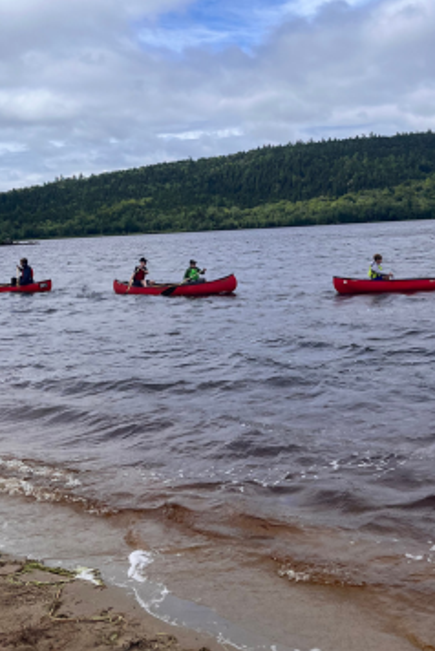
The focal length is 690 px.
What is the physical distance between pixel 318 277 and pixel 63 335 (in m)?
24.1

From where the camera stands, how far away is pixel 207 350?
20173 millimetres

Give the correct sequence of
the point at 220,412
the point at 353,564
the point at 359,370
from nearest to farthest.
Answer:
the point at 353,564, the point at 220,412, the point at 359,370

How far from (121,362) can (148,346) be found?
2.80 metres

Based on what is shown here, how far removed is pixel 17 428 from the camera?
497 inches

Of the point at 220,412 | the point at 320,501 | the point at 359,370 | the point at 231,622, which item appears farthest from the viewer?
the point at 359,370

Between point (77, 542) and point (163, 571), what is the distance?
1.24m

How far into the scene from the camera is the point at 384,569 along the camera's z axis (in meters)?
6.75

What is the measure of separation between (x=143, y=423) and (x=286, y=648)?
740cm

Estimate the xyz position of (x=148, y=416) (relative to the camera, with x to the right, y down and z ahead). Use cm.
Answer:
(-125, 165, 1300)

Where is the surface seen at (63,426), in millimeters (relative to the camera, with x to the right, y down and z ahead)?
(-2742, 1783, 12654)

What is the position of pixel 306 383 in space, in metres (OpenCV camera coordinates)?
(1.94, 1.24, 15.21)

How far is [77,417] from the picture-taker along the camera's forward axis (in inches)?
521

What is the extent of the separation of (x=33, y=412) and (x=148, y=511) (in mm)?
6015

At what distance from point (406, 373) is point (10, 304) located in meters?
27.0

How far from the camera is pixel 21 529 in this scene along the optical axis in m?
7.87

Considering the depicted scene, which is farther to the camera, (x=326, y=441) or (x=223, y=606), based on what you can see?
(x=326, y=441)

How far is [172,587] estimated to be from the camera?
6.36 m

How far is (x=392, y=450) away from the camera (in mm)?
10256

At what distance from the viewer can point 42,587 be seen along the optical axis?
6097 mm

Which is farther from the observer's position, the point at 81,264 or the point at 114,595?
the point at 81,264

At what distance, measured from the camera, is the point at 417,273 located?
1685 inches

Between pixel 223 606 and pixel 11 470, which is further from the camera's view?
pixel 11 470
